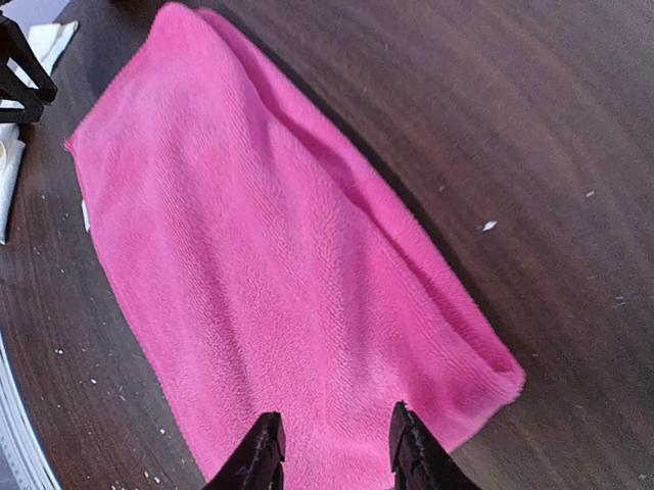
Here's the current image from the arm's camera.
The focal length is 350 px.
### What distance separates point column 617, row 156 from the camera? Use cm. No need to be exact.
12 cm

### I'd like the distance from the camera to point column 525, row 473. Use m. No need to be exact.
0.12 m

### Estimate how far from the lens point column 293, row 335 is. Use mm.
148 mm

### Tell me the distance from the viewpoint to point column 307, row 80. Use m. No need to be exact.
0.17 m

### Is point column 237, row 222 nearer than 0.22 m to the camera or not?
yes

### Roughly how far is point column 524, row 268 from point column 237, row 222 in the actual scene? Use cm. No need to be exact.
13 cm

